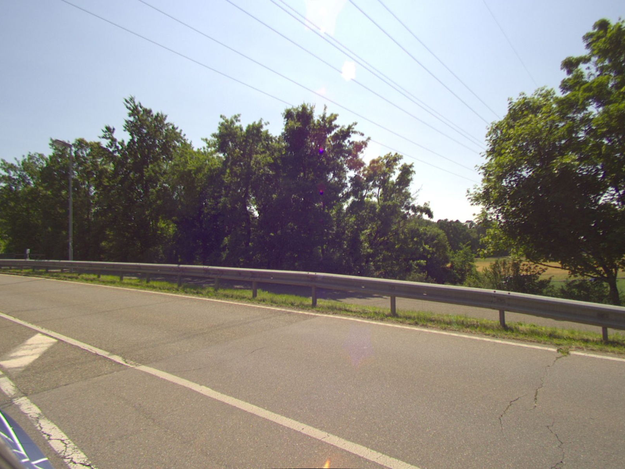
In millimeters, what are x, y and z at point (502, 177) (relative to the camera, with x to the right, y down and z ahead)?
(5782, -1689, 11801)

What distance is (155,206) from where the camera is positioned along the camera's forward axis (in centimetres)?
2302

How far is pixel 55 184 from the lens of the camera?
30404 millimetres

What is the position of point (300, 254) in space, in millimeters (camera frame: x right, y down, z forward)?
(-478, 817, 16397)

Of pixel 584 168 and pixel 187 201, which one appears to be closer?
pixel 584 168

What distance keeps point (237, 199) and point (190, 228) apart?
512 centimetres

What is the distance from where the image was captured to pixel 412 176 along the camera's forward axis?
17284 mm

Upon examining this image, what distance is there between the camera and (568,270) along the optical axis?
1314 centimetres

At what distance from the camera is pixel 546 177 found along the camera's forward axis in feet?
37.8

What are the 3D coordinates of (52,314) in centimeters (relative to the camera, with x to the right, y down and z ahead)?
(-586, 175, 885)

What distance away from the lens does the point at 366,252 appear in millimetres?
16585

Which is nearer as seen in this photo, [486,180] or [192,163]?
[486,180]

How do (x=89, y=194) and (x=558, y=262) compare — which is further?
(x=89, y=194)

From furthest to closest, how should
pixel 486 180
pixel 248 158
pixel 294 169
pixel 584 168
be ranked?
pixel 248 158 > pixel 294 169 > pixel 486 180 > pixel 584 168

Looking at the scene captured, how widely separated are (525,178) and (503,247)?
12.7 feet

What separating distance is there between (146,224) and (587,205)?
910 inches

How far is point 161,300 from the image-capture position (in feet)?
35.0

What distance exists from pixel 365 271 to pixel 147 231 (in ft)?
57.4

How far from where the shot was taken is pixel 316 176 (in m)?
18.5

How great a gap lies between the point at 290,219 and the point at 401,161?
6.16 m

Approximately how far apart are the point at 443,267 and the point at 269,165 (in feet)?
132

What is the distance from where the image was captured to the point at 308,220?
15.6m

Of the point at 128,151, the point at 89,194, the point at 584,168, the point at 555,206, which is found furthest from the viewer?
the point at 89,194
